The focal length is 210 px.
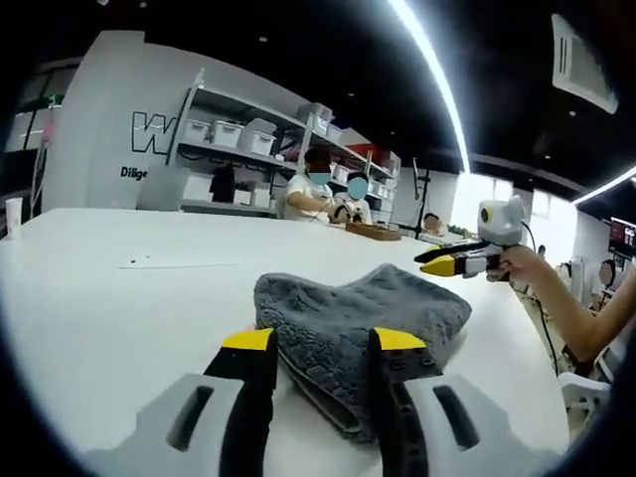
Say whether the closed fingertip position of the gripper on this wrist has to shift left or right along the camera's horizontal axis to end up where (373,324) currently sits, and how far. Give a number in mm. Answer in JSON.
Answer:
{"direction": "right", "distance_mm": 44}

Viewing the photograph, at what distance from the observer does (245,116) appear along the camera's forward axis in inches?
88.13

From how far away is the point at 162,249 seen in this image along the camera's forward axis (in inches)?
13.03

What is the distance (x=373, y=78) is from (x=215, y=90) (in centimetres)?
219.7

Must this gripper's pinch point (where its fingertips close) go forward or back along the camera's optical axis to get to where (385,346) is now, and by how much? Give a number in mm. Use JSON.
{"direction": "back", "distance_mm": 36}

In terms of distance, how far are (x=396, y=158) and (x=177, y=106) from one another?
15.965 ft

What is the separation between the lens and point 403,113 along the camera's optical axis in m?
3.256

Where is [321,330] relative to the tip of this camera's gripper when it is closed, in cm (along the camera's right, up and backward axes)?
(0.2, -1.5, -1.5)

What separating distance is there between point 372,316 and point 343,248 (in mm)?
543

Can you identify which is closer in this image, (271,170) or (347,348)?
(347,348)

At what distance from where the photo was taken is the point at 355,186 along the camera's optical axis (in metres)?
2.263

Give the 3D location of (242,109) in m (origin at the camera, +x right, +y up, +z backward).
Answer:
(-0.916, 1.481, -1.987)

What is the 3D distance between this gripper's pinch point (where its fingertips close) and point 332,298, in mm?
78

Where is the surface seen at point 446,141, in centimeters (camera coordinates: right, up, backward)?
(284.2, 219.9, -383.6)

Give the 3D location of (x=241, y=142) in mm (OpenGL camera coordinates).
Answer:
(-881, 1047, -2030)

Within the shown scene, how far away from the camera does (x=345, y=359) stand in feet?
0.372

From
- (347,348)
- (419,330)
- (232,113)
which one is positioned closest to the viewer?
(347,348)

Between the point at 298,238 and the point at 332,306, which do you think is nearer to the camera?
the point at 332,306

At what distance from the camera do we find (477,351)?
19.7 cm

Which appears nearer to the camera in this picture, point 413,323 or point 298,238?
point 413,323

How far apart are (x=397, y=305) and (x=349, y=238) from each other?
0.799m

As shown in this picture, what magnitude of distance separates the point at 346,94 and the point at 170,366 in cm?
385.7

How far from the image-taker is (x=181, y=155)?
6.419 ft

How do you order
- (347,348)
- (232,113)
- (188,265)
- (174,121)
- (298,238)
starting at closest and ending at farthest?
(347,348) → (188,265) → (298,238) → (174,121) → (232,113)

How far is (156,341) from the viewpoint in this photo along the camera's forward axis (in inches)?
5.02

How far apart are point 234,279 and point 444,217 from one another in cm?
590.9

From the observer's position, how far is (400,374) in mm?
65
